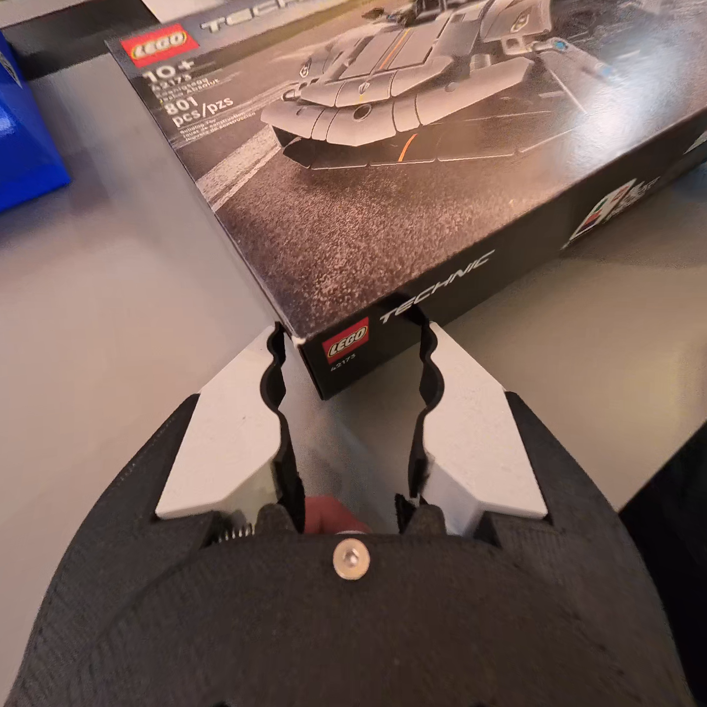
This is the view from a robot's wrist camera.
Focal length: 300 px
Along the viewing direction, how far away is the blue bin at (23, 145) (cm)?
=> 19.8
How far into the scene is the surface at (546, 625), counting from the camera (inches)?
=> 1.7
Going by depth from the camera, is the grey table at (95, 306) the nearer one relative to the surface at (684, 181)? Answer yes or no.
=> Yes
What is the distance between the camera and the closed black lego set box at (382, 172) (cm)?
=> 13.0
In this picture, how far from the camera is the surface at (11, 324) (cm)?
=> 19.6
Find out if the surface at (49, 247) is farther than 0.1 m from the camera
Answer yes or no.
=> Yes
